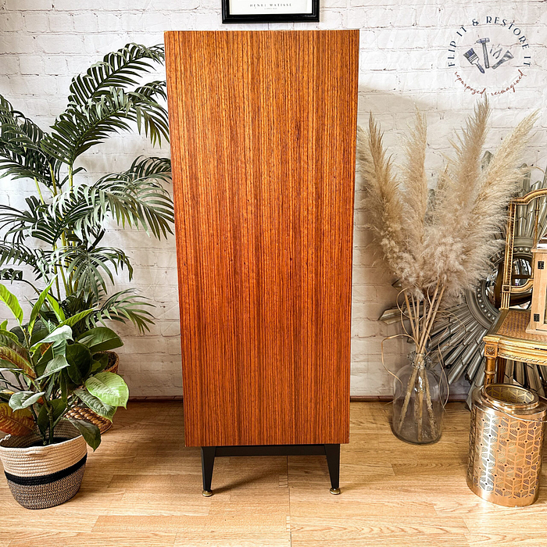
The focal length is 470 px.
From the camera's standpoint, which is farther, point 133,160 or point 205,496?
point 133,160

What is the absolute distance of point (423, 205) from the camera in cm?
170

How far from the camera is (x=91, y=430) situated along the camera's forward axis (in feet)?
5.09

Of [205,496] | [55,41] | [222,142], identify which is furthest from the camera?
[55,41]

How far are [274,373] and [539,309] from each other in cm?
95

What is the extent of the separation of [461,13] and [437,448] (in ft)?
5.76

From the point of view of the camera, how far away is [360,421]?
2111mm

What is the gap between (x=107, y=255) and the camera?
1.81 meters

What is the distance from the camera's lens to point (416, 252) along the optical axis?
177 cm

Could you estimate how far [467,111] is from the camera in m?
1.98

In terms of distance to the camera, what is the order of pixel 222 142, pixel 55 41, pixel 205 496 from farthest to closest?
pixel 55 41 → pixel 205 496 → pixel 222 142

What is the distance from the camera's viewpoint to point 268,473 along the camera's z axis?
176 cm

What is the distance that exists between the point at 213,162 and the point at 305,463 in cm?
119

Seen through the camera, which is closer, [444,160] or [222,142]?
[222,142]

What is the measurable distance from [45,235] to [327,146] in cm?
109

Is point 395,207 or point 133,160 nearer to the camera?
point 395,207

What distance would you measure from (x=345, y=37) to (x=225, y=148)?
444 mm

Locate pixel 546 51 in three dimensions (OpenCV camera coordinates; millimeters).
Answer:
(1110, -903, 1915)

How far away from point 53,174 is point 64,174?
299 millimetres

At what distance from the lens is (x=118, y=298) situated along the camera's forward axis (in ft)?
7.31

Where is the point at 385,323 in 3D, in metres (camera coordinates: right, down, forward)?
(0.52, 0.24, 2.20)

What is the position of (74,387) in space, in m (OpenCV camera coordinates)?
(-0.67, 0.38, 1.58)

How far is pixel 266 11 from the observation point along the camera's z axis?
1.89 m
